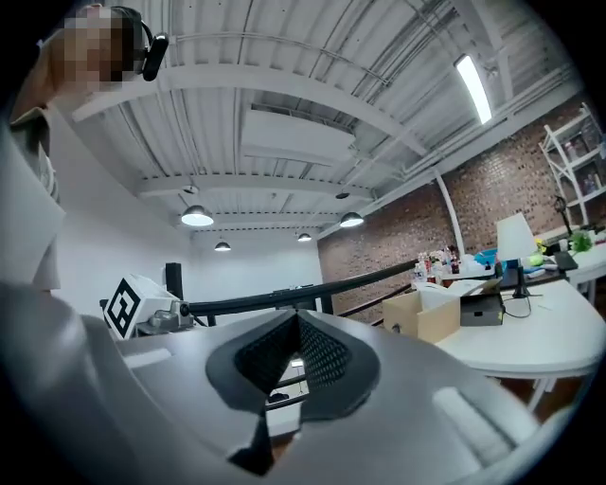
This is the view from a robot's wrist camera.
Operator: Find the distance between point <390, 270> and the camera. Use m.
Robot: 1.12
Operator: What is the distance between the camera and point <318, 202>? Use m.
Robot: 4.39
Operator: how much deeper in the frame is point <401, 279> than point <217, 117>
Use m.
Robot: 1.69
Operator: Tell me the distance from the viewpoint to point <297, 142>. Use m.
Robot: 1.67
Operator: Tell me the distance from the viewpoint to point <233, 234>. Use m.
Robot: 5.64
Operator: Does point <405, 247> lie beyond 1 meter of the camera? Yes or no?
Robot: Yes
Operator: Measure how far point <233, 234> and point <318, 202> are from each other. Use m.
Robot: 3.71
